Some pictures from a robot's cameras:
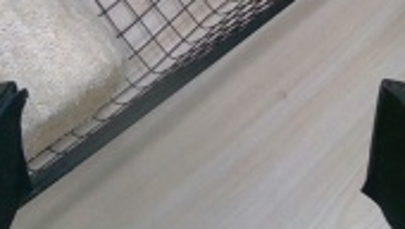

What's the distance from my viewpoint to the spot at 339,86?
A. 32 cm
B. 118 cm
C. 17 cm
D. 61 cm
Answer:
A
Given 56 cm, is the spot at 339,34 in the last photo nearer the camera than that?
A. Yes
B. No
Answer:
A
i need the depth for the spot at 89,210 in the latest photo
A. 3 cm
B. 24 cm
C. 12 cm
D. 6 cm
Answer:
B
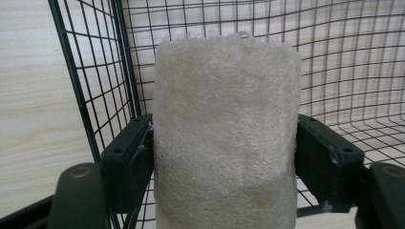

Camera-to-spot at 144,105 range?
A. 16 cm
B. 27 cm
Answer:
A
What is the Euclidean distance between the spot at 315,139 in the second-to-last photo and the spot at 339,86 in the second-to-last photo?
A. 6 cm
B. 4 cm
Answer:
B
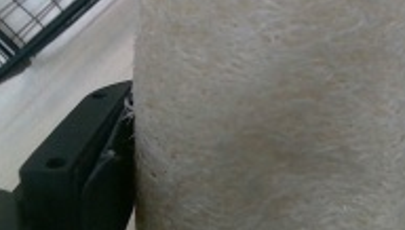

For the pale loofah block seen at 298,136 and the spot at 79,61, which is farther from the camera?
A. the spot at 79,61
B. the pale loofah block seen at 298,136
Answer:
A
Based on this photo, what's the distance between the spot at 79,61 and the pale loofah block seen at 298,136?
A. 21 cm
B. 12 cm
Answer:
A
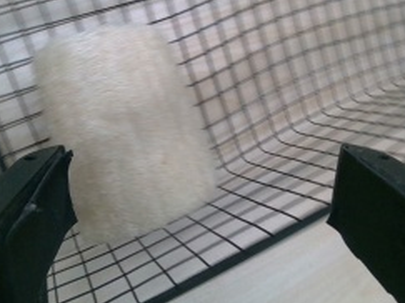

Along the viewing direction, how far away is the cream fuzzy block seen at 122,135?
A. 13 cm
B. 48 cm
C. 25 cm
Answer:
A
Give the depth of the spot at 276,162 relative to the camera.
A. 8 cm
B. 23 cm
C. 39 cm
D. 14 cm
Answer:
B
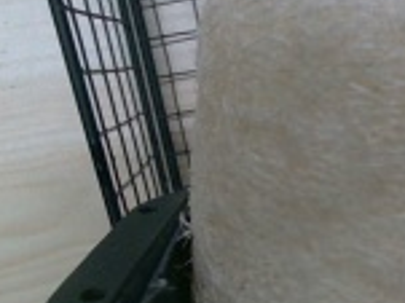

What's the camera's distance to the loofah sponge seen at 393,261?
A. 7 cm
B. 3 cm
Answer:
A
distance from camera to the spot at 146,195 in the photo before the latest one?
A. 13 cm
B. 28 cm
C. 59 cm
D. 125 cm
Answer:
A
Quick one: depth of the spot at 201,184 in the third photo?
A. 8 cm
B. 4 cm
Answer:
A
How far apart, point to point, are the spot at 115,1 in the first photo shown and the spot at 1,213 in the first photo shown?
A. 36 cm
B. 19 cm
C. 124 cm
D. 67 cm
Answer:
B
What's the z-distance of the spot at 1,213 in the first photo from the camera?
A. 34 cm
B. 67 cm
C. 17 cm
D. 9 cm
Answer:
D
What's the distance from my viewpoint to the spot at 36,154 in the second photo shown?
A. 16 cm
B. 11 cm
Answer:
A
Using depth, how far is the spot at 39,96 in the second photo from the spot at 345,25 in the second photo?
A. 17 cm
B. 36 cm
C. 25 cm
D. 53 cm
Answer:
C
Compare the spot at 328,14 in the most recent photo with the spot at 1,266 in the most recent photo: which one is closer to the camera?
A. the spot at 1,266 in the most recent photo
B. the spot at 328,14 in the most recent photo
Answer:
B
